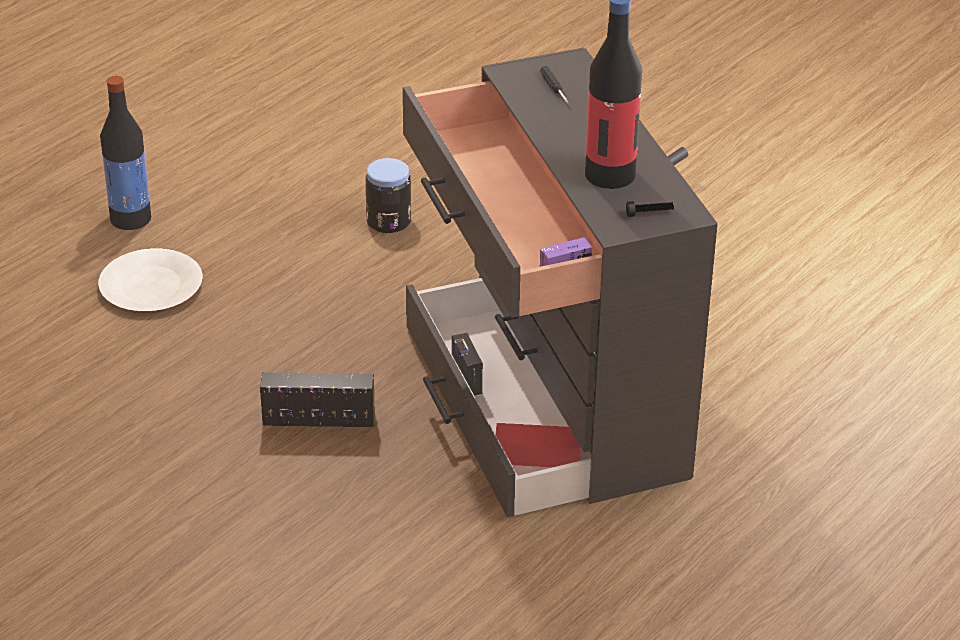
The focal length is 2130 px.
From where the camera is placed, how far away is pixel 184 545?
10.822 feet

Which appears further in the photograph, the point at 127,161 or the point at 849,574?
the point at 127,161

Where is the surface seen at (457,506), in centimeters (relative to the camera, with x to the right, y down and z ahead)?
(-3.6, 29.5, 337.3)

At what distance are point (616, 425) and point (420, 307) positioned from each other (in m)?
0.482

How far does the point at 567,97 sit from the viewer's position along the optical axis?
11.086 ft

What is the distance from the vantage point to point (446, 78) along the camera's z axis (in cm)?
436.5

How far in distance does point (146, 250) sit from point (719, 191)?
42.64 inches

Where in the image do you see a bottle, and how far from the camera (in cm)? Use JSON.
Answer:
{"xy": [124, 163], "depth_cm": 385.2}

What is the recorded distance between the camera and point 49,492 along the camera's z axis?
3.389 m

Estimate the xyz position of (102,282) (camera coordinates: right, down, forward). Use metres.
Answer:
(-0.671, -0.067, 3.797)

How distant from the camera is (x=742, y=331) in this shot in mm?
3726

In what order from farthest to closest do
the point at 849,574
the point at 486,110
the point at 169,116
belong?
the point at 169,116 → the point at 486,110 → the point at 849,574

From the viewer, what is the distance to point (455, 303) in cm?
371.0

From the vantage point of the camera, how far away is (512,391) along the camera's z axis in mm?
3581

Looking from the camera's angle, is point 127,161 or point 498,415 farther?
point 127,161

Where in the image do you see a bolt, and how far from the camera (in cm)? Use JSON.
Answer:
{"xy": [646, 207], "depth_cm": 312.1}

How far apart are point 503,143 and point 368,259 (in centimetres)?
52.4

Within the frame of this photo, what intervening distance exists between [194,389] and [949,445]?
4.120 feet

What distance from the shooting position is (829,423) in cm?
353.7
